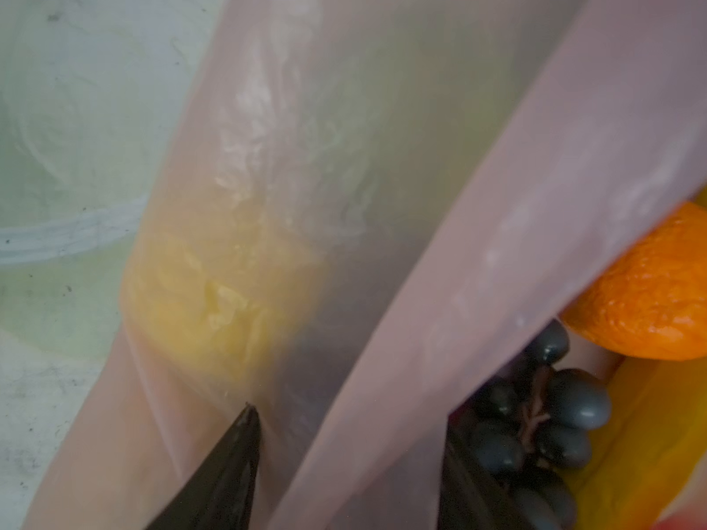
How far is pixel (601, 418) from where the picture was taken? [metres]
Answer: Pixel (601, 418) sits about 0.108 meters away.
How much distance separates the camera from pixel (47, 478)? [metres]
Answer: Estimated at 0.149 meters.
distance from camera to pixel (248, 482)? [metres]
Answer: Maybe 0.085 meters.
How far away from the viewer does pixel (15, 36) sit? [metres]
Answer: The camera is 0.154 meters from pixel (15, 36).
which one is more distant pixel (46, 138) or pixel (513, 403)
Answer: Pixel (46, 138) is the farther one.
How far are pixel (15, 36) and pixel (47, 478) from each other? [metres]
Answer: The distance is about 0.223 meters.
